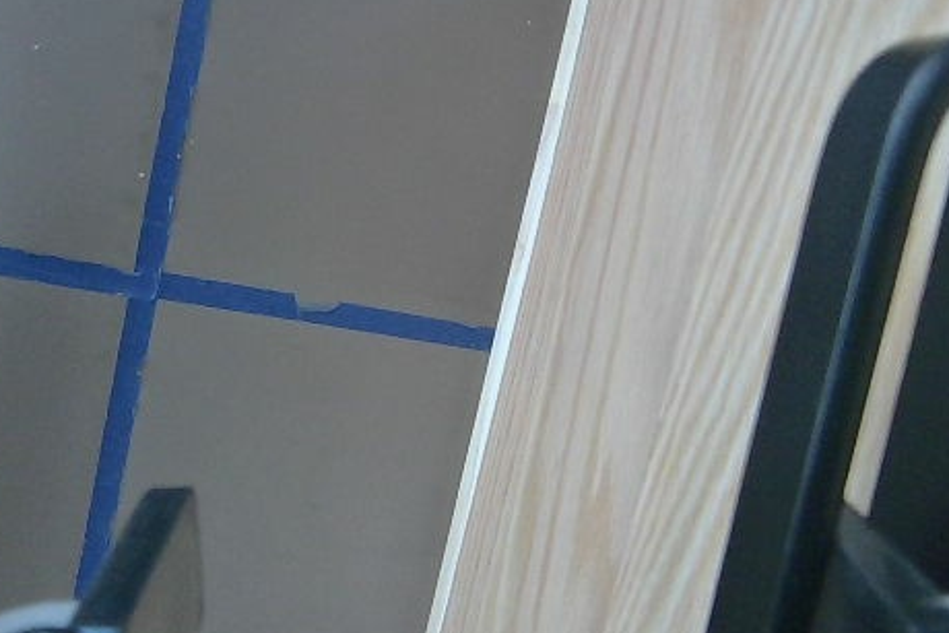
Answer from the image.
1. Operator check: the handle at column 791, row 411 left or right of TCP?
right
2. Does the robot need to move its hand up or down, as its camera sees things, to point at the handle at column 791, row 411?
up
